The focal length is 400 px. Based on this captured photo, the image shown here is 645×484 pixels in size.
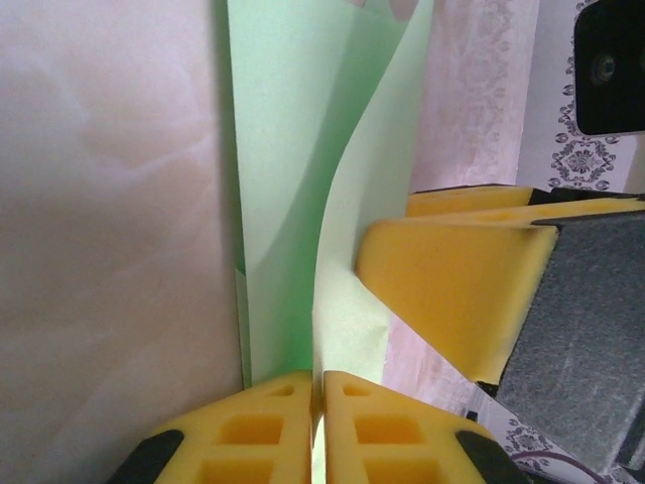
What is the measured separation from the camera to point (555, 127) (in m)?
0.52

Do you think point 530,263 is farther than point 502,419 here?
No

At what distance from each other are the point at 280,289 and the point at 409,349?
0.13 metres

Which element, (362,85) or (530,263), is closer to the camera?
(530,263)

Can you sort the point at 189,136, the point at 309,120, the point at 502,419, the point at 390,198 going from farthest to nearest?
the point at 502,419
the point at 390,198
the point at 309,120
the point at 189,136

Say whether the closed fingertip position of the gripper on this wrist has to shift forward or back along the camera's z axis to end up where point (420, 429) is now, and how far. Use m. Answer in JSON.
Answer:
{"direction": "back", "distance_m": 0.027}

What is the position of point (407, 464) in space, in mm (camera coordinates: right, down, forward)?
(14, 33, 59)

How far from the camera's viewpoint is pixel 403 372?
7.84 inches

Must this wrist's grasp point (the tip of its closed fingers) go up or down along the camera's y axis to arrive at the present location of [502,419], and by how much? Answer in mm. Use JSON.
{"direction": "down", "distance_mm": 265}

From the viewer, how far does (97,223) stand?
2.17 inches

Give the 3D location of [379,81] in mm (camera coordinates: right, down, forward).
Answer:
(18, -46, 110)

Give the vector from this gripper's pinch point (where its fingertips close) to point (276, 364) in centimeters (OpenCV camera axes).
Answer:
(-1.0, -0.6, 0.0)

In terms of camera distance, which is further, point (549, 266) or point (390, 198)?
point (390, 198)

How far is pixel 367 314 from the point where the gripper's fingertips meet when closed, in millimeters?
30

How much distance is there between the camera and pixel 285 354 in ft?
0.32

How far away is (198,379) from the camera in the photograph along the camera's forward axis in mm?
77

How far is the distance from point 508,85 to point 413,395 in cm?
27.8

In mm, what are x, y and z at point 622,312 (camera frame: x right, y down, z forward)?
(58, 13, 74)

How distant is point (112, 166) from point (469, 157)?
0.24m

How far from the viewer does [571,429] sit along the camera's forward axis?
3.11 inches

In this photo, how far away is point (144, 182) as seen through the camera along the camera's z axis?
0.198 feet

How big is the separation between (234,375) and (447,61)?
17.0 cm

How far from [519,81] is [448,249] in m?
0.41

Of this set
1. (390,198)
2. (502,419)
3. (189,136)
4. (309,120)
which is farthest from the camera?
(502,419)

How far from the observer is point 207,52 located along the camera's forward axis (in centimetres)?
6.6

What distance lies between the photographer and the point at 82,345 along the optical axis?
0.183 feet

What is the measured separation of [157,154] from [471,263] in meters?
0.06
